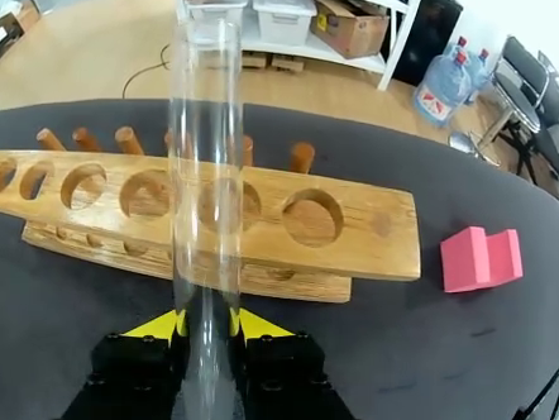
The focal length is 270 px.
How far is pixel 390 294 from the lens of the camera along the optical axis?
173mm

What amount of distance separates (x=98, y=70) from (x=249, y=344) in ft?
6.42

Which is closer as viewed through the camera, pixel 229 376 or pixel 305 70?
pixel 229 376

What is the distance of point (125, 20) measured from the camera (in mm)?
1590

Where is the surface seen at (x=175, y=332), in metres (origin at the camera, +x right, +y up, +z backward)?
(-0.035, -0.044, -0.083)

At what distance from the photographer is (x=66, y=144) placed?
0.589ft

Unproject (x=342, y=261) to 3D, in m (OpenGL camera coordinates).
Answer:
(0.021, -0.017, -0.087)

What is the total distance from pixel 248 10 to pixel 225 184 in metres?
1.54

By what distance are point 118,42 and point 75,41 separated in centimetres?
57.7

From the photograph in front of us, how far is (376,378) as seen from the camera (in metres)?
0.15

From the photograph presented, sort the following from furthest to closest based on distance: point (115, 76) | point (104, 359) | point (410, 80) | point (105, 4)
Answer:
point (105, 4)
point (410, 80)
point (115, 76)
point (104, 359)

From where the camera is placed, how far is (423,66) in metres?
1.34

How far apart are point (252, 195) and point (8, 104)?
2.43 metres

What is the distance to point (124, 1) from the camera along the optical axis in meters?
1.78

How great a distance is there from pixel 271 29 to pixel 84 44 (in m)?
1.60

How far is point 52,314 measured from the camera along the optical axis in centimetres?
12.6

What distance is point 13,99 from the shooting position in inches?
45.41

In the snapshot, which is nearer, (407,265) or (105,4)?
(407,265)

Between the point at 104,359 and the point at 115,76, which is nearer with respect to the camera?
the point at 104,359

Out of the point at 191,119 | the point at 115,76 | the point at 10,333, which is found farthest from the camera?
the point at 115,76

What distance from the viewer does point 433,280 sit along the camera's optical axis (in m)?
0.18

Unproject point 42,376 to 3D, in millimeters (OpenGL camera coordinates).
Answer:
(-159, -123, -105)

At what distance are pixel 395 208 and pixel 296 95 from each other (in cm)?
134.5
